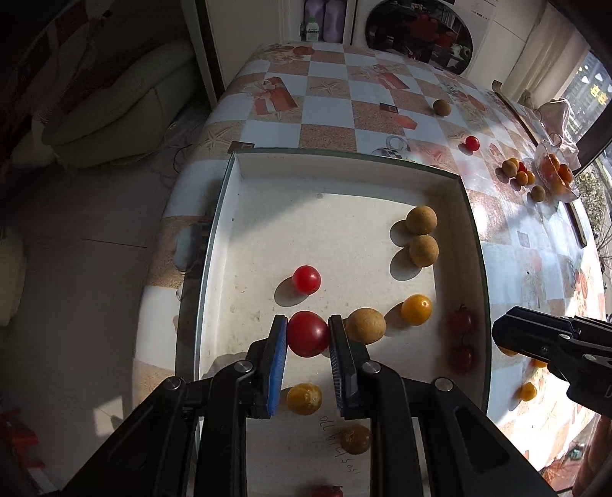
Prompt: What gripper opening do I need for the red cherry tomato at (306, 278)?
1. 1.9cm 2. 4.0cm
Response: 1

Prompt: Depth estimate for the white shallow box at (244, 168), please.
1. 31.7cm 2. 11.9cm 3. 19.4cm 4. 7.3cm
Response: 3

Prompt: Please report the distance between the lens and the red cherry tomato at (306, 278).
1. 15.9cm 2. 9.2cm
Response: 1

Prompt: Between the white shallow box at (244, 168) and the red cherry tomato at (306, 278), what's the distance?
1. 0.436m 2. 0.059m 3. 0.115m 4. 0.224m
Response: 3

